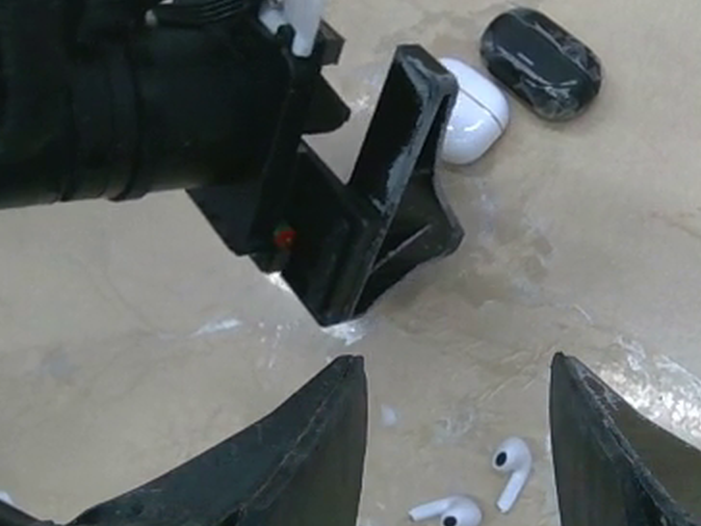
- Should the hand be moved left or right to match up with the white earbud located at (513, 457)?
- right
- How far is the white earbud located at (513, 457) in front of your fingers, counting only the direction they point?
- about 65mm
